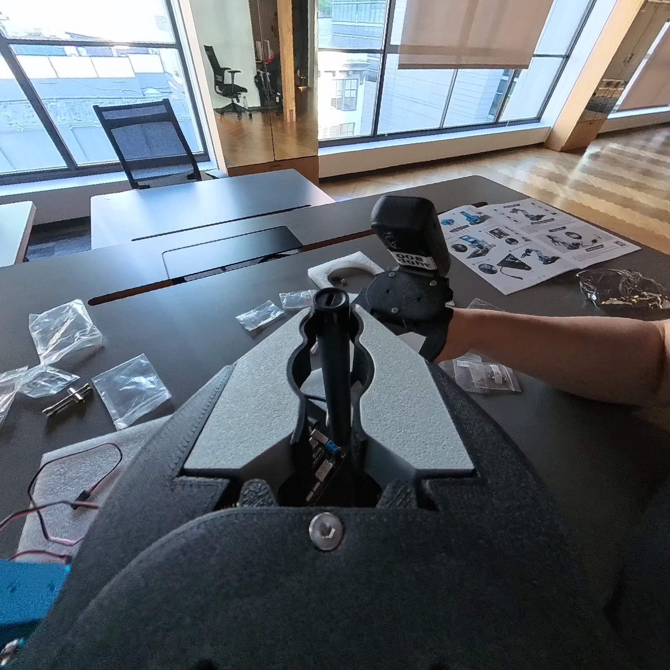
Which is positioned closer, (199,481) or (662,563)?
(199,481)

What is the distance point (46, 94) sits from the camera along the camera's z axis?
221.4 cm

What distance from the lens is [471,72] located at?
150.80 inches

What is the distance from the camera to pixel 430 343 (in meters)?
0.231

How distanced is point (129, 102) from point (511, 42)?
179.66 inches

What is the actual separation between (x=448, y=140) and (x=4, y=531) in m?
5.101

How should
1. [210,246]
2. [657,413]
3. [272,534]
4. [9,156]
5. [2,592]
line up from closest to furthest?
[272,534], [2,592], [657,413], [210,246], [9,156]

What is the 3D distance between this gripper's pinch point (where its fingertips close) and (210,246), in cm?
50.5

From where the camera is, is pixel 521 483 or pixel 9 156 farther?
pixel 9 156

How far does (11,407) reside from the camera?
0.317 m

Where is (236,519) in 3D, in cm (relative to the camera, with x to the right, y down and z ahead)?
(-1.8, 3.4, 5.2)

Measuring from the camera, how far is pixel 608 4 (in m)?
3.934

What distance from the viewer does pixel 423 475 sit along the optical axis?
0.063 metres

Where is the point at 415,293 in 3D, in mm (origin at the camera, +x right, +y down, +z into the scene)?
(73, -37, 253)

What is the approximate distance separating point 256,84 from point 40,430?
9.629 ft

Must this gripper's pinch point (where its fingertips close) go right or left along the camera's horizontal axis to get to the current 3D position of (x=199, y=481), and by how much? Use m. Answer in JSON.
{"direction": "left", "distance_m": 0.029}

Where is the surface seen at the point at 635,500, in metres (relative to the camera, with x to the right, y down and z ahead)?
(0.299, 0.164, 0.279)

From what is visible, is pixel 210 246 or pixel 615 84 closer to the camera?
pixel 210 246

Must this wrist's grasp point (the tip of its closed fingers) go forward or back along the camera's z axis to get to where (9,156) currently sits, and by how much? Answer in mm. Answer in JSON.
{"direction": "forward", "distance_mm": 2172}

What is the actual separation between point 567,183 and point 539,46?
82.82 inches

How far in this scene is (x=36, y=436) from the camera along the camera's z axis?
296 mm

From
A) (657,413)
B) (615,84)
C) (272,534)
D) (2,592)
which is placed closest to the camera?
(272,534)

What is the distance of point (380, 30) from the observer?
3.010 meters

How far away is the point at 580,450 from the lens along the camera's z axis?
312mm

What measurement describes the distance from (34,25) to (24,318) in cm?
315.4

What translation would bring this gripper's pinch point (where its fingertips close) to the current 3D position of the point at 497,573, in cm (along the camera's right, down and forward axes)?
(2.7, 5.2, -10.8)

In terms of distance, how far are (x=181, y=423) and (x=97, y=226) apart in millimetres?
1743
